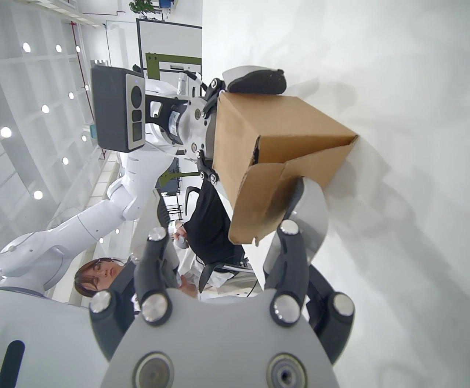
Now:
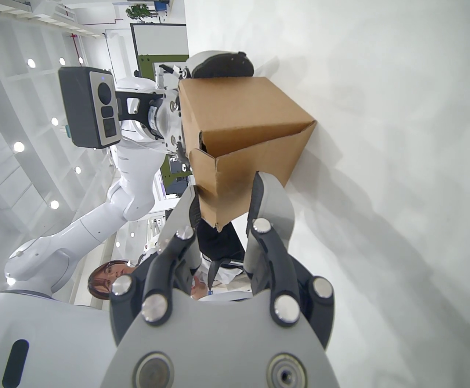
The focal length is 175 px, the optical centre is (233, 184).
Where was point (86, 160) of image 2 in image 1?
[75, 151]
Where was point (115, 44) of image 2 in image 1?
[114, 36]
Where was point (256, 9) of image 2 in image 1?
[295, 32]
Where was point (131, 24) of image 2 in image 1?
[137, 19]
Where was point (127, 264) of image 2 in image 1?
[117, 262]
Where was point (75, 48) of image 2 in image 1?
[73, 36]
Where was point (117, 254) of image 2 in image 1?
[100, 250]
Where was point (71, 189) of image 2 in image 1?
[56, 180]
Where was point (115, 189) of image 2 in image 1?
[116, 187]
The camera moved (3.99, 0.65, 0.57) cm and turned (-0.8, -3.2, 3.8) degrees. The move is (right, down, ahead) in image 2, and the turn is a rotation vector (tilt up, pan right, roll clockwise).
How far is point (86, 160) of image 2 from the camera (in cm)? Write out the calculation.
Same point in image 1: (75, 151)
Lens distortion: too large to triangulate
Depth ≈ 474.0 cm
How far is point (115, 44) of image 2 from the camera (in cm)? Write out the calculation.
Same point in image 1: (114, 36)
Lens distortion: too large to triangulate
Depth ≈ 392.6 cm
